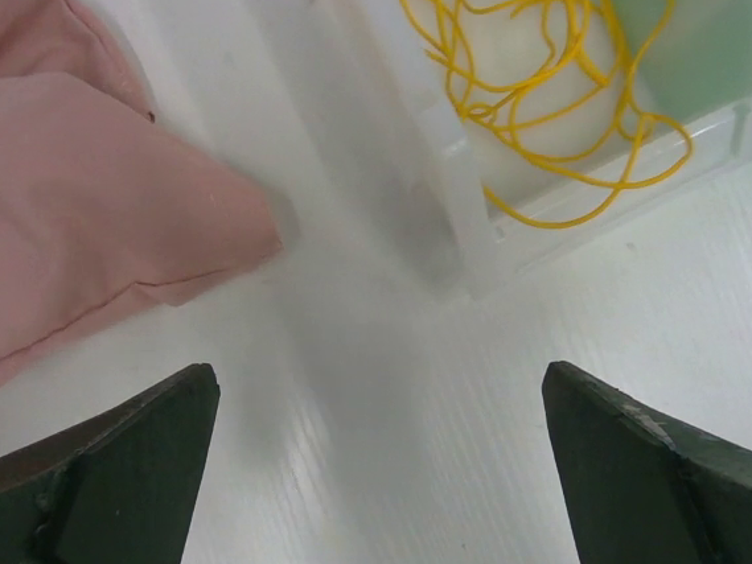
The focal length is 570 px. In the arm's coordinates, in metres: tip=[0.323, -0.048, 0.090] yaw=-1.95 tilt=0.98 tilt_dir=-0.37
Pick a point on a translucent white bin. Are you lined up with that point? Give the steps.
Translucent white bin: at (321, 38)
Where the gripper would land if lowered straight down: (383, 369)
Gap right in the picture ≈ -0.025 m
Gap up in the picture ≈ 0.135 m
Picture right, in the arm's axes = (cos(yaw), sin(yaw)) = (cos(-1.95), sin(-1.95)) = (-0.370, -0.929)
Picture up, in the arm's axes = (-sin(yaw), cos(yaw)) = (0.929, -0.370)
Move = gap right * picture right + gap up * picture up = -0.025 * (-0.370, -0.929) + 0.135 * (0.929, -0.370) = (0.135, -0.027) m
Target = tip + move = (0.323, -0.048) + (0.135, -0.027) = (0.458, -0.075) m
Distance to move = sqrt(0.135^2 + (-0.027)^2) = 0.138 m
Lined up (within 0.02 m)? 0.138 >= 0.02, so no
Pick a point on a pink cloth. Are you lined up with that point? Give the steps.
Pink cloth: at (25, 217)
Where the gripper would land if lowered straight down: (383, 369)
Gap right in the picture ≈ -0.112 m
Gap up in the picture ≈ 0.049 m
Picture right, in the arm's axes = (cos(yaw), sin(yaw)) = (cos(-1.95), sin(-1.95)) = (-0.370, -0.929)
Picture up, in the arm's axes = (-sin(yaw), cos(yaw)) = (0.929, -0.370)
Move = gap right * picture right + gap up * picture up = -0.112 * (-0.370, -0.929) + 0.049 * (0.929, -0.370) = (0.087, 0.086) m
Target = tip + move = (0.323, -0.048) + (0.087, 0.086) = (0.410, 0.038) m
Distance to move = sqrt(0.087^2 + 0.086^2) = 0.122 m
Lined up (within 0.02 m)? 0.122 >= 0.02, so no
